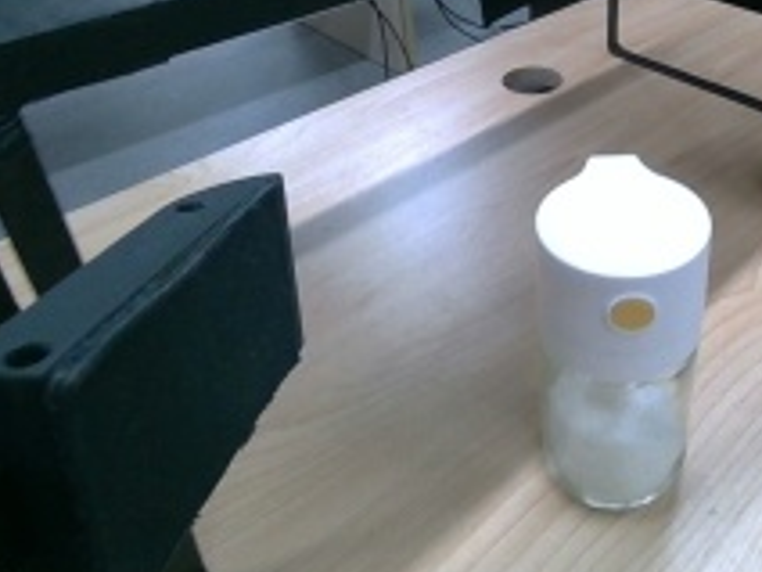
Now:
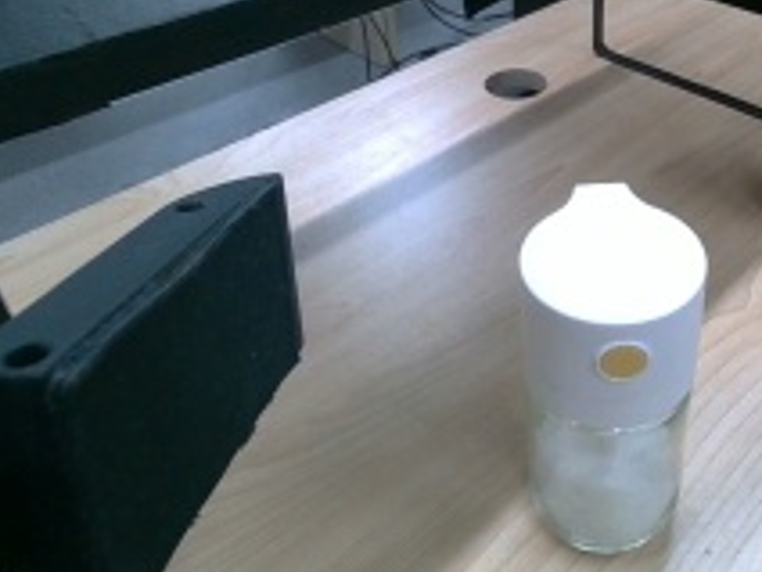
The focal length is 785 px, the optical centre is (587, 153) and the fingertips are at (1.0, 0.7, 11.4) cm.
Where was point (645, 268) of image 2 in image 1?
[654, 227]
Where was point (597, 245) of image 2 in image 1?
[609, 207]
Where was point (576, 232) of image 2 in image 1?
[590, 196]
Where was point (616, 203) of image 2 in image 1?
[627, 173]
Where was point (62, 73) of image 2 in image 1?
[133, 26]
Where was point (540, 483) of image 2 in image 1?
[553, 443]
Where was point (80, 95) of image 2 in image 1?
[151, 45]
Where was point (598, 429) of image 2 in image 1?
[609, 384]
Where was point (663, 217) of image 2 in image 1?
[671, 185]
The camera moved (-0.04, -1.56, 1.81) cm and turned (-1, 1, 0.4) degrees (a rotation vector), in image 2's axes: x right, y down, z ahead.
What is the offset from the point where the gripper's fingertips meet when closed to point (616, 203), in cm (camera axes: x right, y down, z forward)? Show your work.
Same point in image 1: (627, 173)
Lens distortion: small
Corrected for the turn = (627, 173) rotated by (1, -1, -0.4) degrees = (613, 159)
Shift in y = 159 - 203 = -44 px
Pixels from centre = 159 - 153 = 6 px
Depth = (focal length * move down - pixels from centre * move ahead) / shift = (785 * (-1.56) - 6 * 1.81) / (-44) = (-1224.6 - 10.86) / (-44) = -1235.46 / (-44) = 28.1 cm
Right of the camera = (x - centre x) * depth / focal length = (616 - 587) * 28.1 / 785 = 1.0 cm
Down from the camera = (y - centre y) * depth / focal length = (203 - 153) * 28.1 / 785 = 1.8 cm
Offset = (right, down, depth) - fingertips = (1.0, 1.8, 28.1) - (1.0, 0.7, 11.4) = (0.0, 1.1, 16.7) cm
Is that point where the fingertips would close? no
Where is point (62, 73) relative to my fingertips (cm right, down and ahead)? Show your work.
Same point in image 1: (133, 26)
Lens distortion: small
Corrected for the turn = (133, 26) rotated by (1, -1, -0.4) degrees = (112, 14)
Shift in y = 14 - 73 = -59 px
Pixels from centre = 14 - 153 = -139 px
Depth = (focal length * move down - pixels from centre * move ahead) / shift = (785 * (-1.56) - (-139) * 1.81) / (-59) = (-1224.6 - (-251.59)) / (-59) = -973.01 / (-59) = 16.5 cm
Right of the camera = (x - centre x) * depth / focal length = (62 - 587) * 16.5 / 785 = -11.0 cm
Down from the camera = (y - centre y) * depth / focal length = (73 - 153) * 16.5 / 785 = -1.7 cm
Offset = (right, down, depth) - fingertips = (-11.0, -1.7, 16.5) - (1.0, 0.7, 11.4) = (-12.0, -2.4, 5.1) cm
Is that point where the fingertips would close? no
